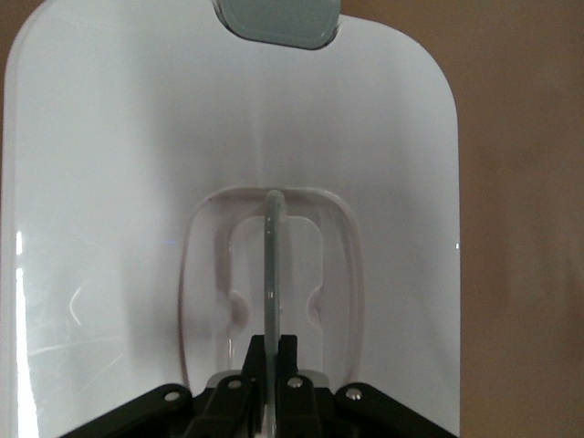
**Given the spot at 537,294 and the spot at 332,214, return the one closer to the camera.**
The spot at 332,214 is the nearer one.

**Would you say the thin upright handle or the spot at 260,74 is farther from the camera? It may not be in the frame, in which case answer unknown.**
The farther one is the spot at 260,74.

